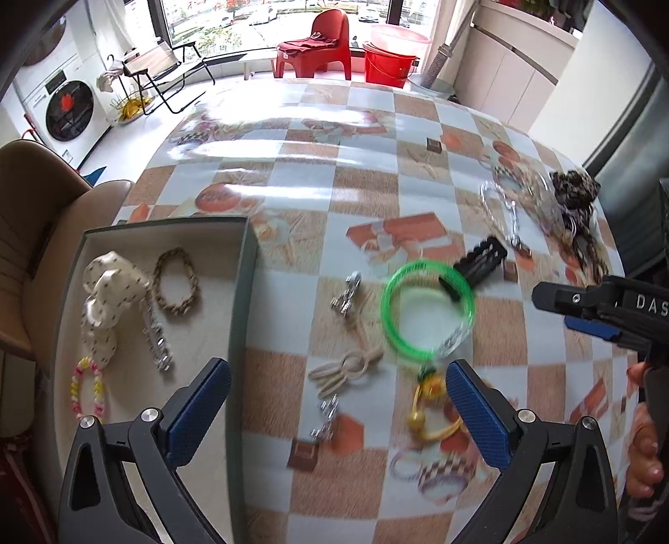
**Question:** dist the spot at pixel [263, 459] to the spot at pixel [465, 153]? (Unit: cm)
**Answer:** 38.8

**Question:** Would you say the spot at pixel [433, 90] or the spot at pixel [451, 350] is farther from the camera?
**Answer:** spot at pixel [433, 90]

**Question:** Which of the two, the spot at pixel [274, 68] or the spot at pixel [210, 270], is further from the camera?
**Answer:** spot at pixel [274, 68]

**Question:** please estimate depth for the spot at pixel [465, 153]
(Unit: cm)
**Answer:** 27.3

**Question:** The spot at pixel [174, 307]: less than 8 centimeters from camera?
**Answer:** No.

**Question:** Depth estimate for the spot at pixel [263, 459], please. (Unit: cm)
**Answer:** 15.0

**Question:** What's the spatial distance between the spot at pixel [274, 68] and the spot at pixel [210, 270]? (Unit: cm)
**Answer:** 177.8

